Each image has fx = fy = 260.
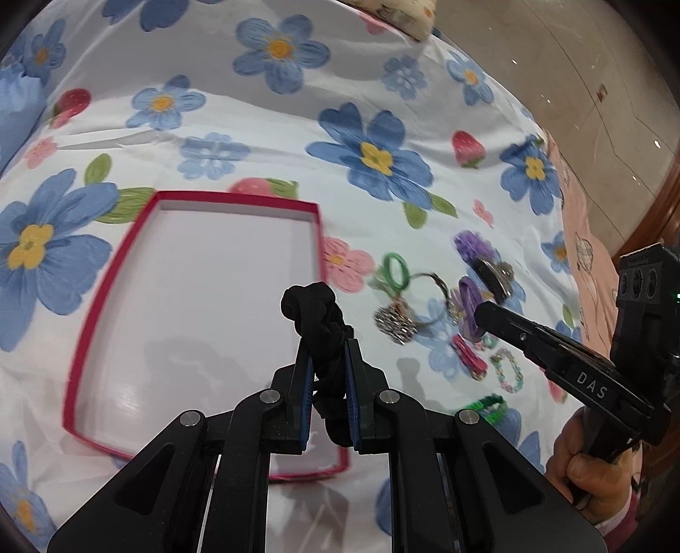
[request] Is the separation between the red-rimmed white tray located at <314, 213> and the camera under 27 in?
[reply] yes
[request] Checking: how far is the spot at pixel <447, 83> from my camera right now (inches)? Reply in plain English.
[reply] Its depth is about 17 in.
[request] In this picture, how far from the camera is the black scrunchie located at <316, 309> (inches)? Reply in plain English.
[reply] Depth: 4 in.
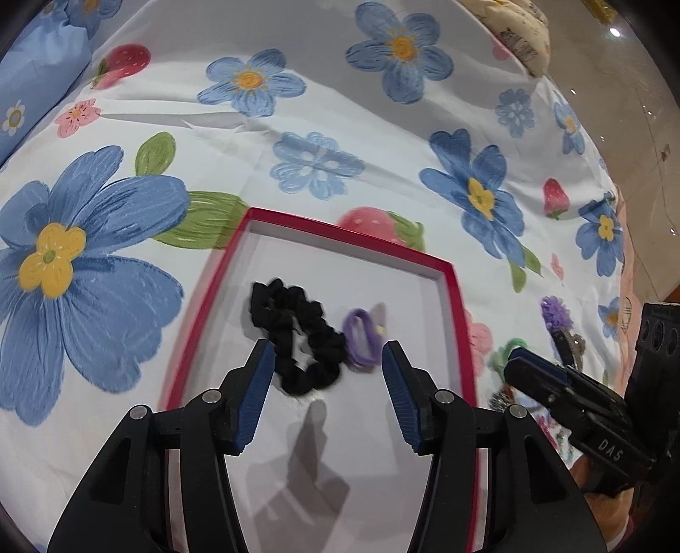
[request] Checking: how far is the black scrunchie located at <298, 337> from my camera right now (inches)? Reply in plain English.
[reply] Depth: 7 in.
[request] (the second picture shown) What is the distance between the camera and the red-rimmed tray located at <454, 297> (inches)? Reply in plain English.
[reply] Somewhere near 9 in.
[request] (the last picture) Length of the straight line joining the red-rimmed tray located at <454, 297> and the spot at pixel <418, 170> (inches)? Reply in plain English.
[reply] Just about 9 in.
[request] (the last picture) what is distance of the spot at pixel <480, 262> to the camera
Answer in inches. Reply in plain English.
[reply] About 12 in.
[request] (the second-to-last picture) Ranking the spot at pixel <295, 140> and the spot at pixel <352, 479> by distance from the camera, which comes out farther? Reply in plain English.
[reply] The spot at pixel <295, 140> sits farther back.
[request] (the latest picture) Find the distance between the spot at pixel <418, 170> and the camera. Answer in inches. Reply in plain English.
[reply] Roughly 14 in from the viewpoint.
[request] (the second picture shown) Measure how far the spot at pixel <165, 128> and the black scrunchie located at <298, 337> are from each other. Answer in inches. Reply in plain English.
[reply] ~11 in
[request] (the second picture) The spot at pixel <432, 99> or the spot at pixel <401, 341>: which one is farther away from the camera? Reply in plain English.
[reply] The farther one is the spot at pixel <432, 99>.
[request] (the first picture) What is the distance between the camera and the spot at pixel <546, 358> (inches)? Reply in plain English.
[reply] It's roughly 4 in from the lens.
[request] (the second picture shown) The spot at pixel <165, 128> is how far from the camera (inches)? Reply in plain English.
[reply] About 9 in.
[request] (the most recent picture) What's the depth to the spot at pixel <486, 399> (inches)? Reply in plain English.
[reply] Roughly 8 in.
